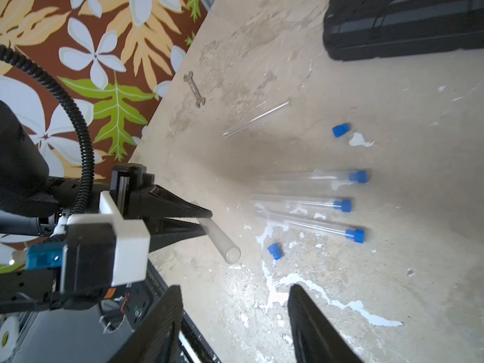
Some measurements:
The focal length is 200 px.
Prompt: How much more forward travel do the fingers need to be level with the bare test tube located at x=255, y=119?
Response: The forward offset of the bare test tube located at x=255, y=119 from the gripper's fingertips along the approach axis is 0.363 metres.

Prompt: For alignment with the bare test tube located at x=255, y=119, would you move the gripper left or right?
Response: The side of the gripper that the bare test tube located at x=255, y=119 is on is the right.

